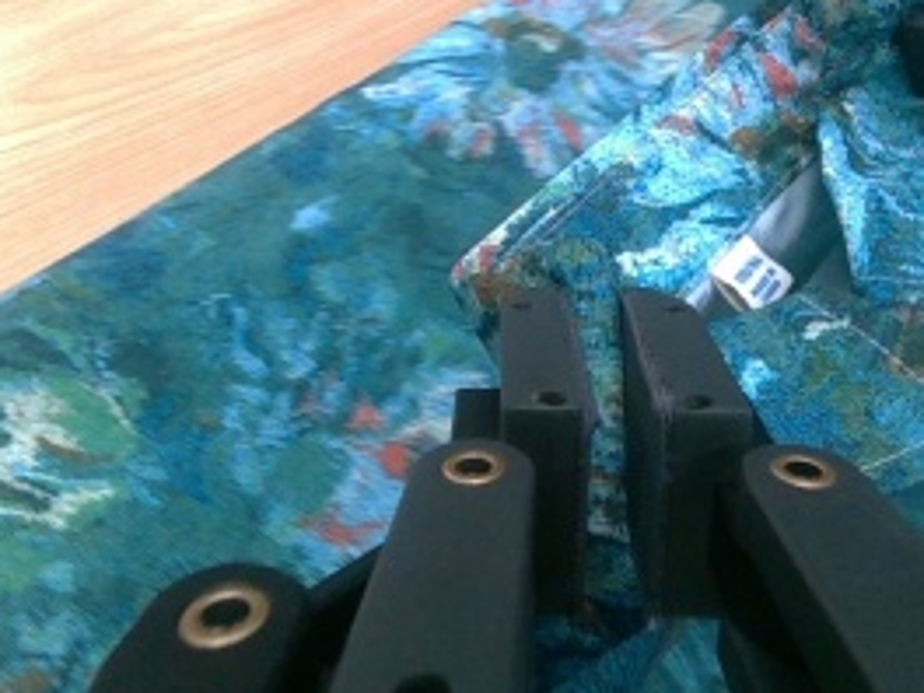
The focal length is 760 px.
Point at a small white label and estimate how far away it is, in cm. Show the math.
Location: (750, 278)
Endpoints: (726, 253), (773, 300)
Size in pixels = sqrt((773 - 726)^2 + (300 - 253)^2) = 66 px
Physical size ≈ 1.2 cm
Depth = focal length * physical size / size in pixels = 760 * 1.2 / 66 = 13.8 cm
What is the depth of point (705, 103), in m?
0.15
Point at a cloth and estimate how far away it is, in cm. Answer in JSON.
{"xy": [173, 414], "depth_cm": 15.9}
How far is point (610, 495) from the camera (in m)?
0.09
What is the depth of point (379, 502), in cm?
15.6
